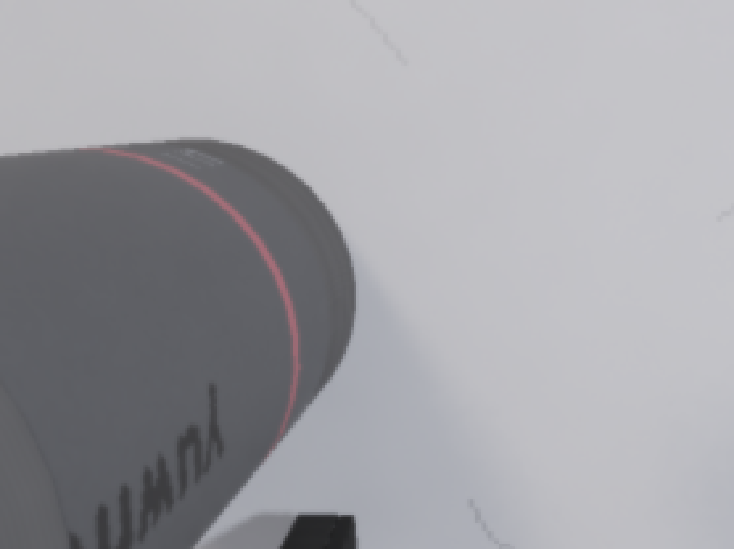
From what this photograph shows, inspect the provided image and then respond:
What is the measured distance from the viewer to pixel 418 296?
0.402 feet

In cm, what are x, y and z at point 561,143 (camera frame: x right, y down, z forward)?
(2.6, -1.8, 11.4)

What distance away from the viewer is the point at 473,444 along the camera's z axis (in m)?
0.125

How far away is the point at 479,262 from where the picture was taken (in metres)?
0.120

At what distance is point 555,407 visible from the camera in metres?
0.121

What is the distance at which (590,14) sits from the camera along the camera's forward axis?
110 mm

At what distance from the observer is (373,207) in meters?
0.122

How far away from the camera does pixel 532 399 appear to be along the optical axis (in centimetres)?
12.2

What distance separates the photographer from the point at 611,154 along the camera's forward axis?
4.45 inches

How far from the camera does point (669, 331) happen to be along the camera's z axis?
0.380 feet
